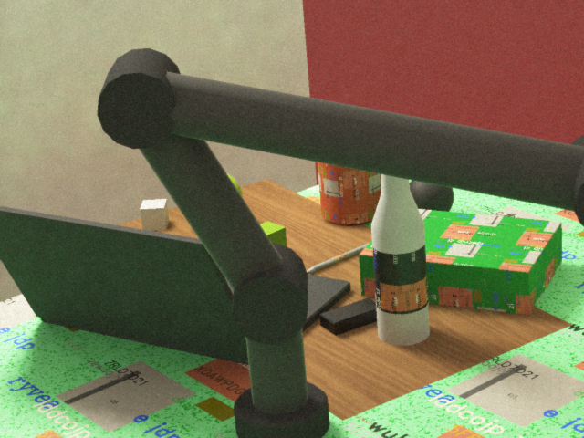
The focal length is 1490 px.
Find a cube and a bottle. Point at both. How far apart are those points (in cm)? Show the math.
Cube: pixel (154, 214), depth ≈ 207.3 cm
Bottle: pixel (400, 265), depth ≈ 166.6 cm
Difference across the image ≈ 31.8 cm
Depth difference = 207.3 - 166.6 = 40.7 cm
Distance = sqrt(difference across the image^2 + depth difference^2) = sqrt(31.8^2 + 40.7^2) = 51.7 cm
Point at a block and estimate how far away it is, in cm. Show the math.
Position in the image: (349, 317)
Edge pixels: (322, 326), (376, 308)
Size in pixels = sqrt((376 - 322)^2 + (326 - 308)^2) = 57 px
Real size ≈ 6.8 cm
Distance from the camera = focal length * real size / size in pixels = 1490 * 6.8 / 57 = 177.8 cm
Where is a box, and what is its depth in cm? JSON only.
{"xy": [483, 261], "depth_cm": 176.4}
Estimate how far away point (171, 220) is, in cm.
211.2
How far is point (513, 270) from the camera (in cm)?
173.5
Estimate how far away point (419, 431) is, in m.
1.529
